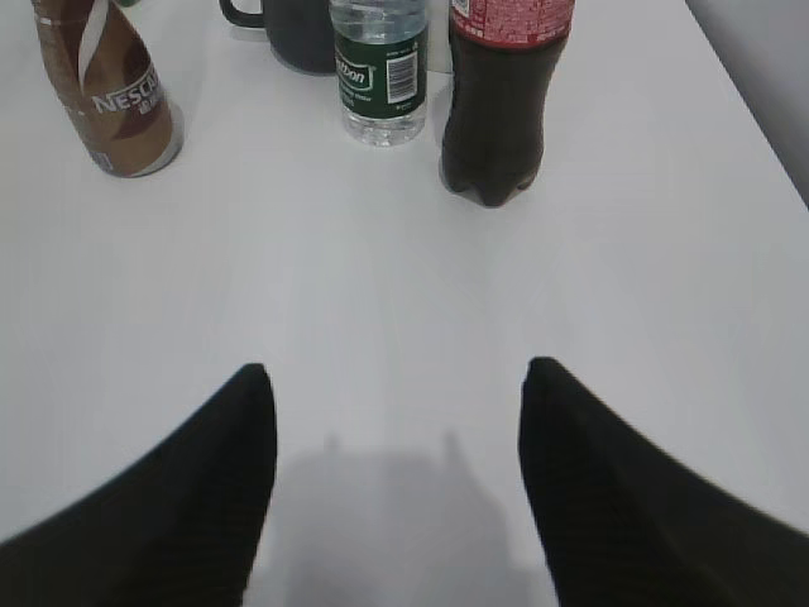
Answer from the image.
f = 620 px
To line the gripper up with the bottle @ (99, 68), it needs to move 0.154 m left.
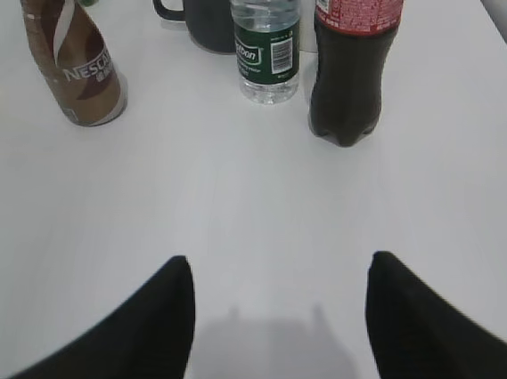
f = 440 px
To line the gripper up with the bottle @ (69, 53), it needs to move 0.155 m left.
